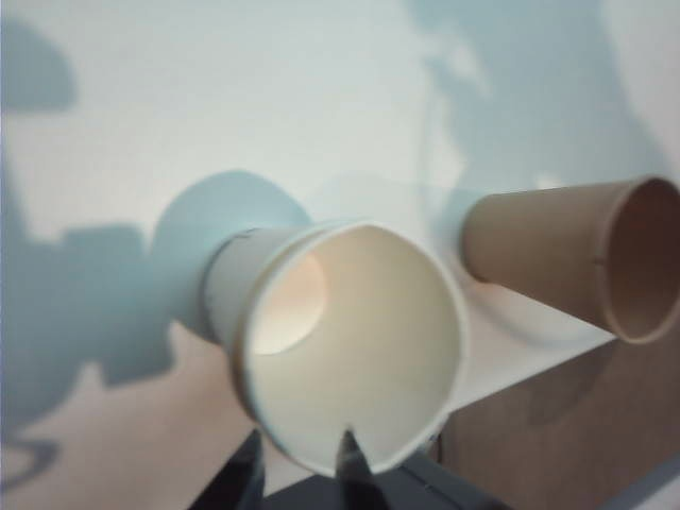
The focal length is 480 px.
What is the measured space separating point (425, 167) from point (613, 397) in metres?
1.85

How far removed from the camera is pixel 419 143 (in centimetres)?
26.2

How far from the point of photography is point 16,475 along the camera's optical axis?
0.19m

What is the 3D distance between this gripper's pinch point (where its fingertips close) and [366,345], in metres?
0.12

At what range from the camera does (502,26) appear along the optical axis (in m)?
0.28

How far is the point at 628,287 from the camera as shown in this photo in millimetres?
251

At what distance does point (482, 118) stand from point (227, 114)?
150 mm

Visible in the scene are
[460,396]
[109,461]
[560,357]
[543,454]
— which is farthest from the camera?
[543,454]

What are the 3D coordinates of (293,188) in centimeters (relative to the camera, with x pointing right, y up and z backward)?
(-2.7, 3.2, -23.1)

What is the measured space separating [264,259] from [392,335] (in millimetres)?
68

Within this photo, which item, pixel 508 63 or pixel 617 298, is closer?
pixel 617 298

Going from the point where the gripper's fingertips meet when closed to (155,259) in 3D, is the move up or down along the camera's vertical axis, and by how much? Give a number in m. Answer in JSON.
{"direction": "up", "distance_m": 0.036}

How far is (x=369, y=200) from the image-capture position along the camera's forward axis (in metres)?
0.25

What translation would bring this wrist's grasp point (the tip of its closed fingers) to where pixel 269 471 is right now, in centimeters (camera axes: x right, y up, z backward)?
(-3.1, -7.1, -15.0)

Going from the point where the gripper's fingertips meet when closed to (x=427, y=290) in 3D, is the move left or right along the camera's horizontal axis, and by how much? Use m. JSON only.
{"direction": "right", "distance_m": 0.038}

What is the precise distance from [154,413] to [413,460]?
0.60 meters

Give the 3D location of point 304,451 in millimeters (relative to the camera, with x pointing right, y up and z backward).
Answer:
(-13, -58, -145)

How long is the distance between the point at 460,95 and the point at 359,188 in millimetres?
83

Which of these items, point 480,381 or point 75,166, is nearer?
point 75,166

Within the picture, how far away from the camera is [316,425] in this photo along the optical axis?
0.17 metres

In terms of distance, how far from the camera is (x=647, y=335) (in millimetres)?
226

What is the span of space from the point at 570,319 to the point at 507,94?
16.6 cm

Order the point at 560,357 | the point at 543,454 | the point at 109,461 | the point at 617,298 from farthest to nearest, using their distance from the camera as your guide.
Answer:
1. the point at 543,454
2. the point at 560,357
3. the point at 617,298
4. the point at 109,461

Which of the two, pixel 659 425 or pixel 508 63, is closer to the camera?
pixel 508 63

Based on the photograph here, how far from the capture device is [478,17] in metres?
0.27

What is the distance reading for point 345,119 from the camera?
23.9 centimetres

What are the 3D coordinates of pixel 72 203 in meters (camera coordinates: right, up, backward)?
(-0.107, 0.020, -0.187)
